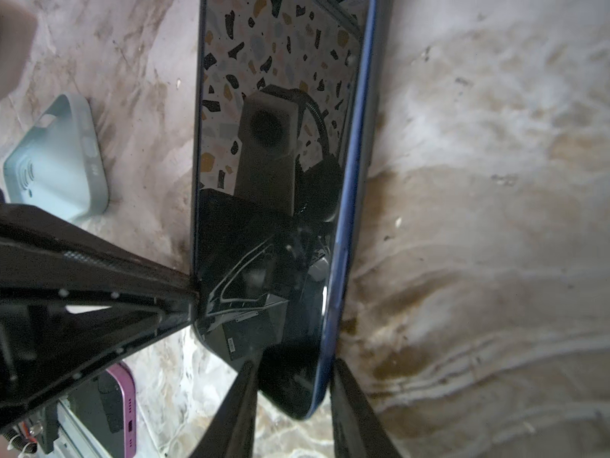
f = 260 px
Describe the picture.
A black gripper reaches for a glossy dark phone with a blue edge on a marbled surface, with a pale blue item and a pink-edged phone-like device at the left.
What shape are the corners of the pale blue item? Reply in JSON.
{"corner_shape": "rounded"}
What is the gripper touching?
The gripper's fingers are touching a dark, glossy smartphone with a blue edge.
Does the gap between the lens and point <533, 227> exceed 5.1cm? Answer in JSON.
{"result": true}
